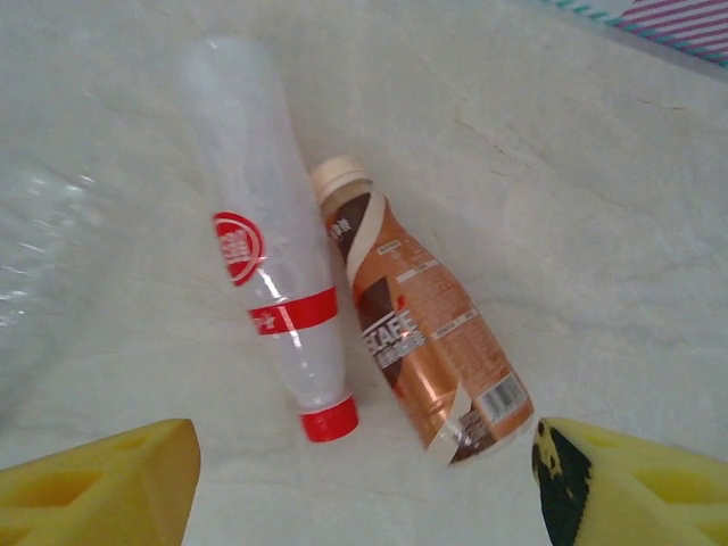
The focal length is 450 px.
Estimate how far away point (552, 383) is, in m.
0.26
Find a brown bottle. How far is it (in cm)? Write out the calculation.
Pixel: (427, 341)
Edges: (325, 162), (492, 447)
Size in the image = √((492 − 325)² + (447 − 162)²) = 330 px
Physical size ≈ 16.2 cm
Depth = focal length × physical size / size in the image = 450 × 16.2 / 330 = 22.1 cm
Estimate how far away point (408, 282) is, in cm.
21.1
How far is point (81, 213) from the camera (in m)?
0.25
